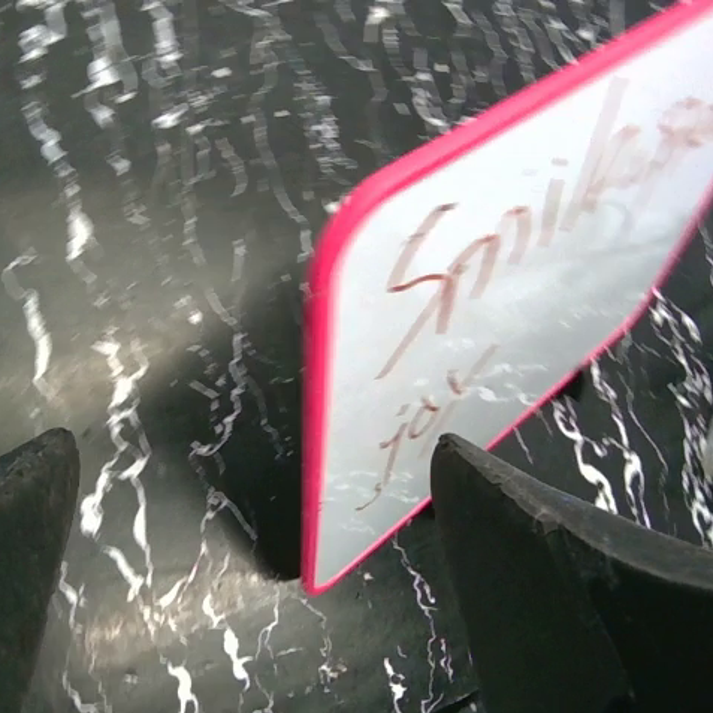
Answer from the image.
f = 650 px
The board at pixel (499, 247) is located 6 inches from the end effector's fingertips.
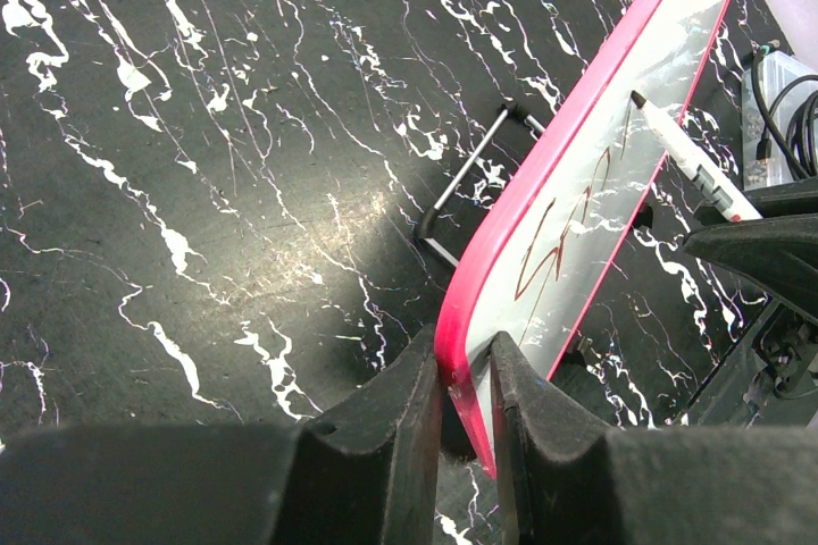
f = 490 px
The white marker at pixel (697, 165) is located 4 inches from the end effector's fingertips.
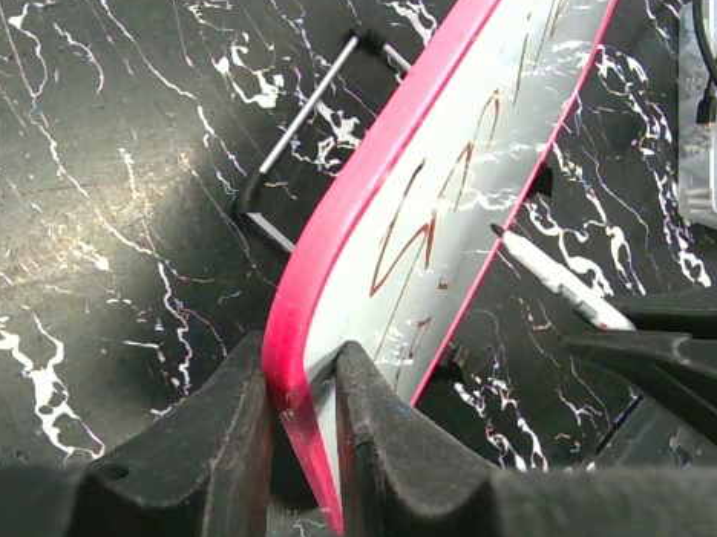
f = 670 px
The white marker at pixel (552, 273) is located 6 inches from the end effector's fingertips.
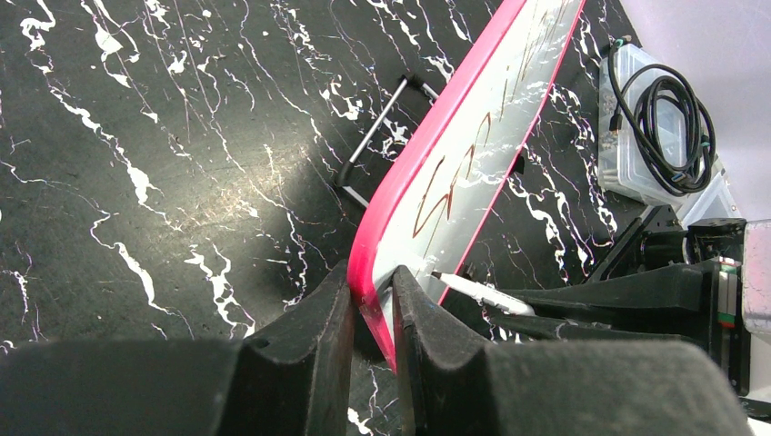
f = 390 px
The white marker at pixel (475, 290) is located 4 inches from the end effector's fingertips.
